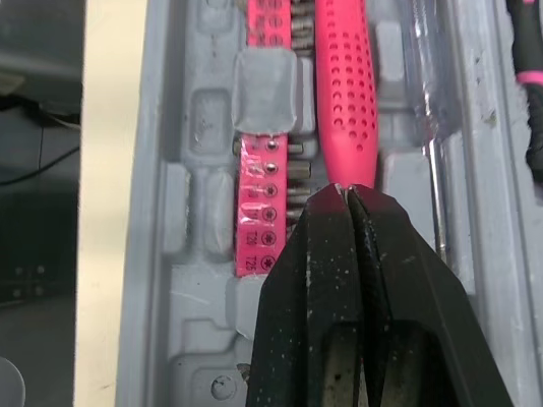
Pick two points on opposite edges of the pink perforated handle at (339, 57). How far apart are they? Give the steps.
Real size ≈ 1.9 cm
Endpoints: (316, 59), (370, 56)
Size in the image = √((370 − 316)² + (59 − 56)²) = 54 px
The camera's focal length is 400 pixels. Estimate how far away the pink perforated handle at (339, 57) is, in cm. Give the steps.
Distance = focal length × real size ÷ size in the image = 400 × 1.9 ÷ 54 = 14.1 cm
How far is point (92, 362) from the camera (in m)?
0.134
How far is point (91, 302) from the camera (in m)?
0.139
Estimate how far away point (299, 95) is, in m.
0.142
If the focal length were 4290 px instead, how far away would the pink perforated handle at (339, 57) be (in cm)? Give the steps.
Distance = focal length × real size ÷ size in the image = 4290 × 1.9 ÷ 54 = 150.9 cm
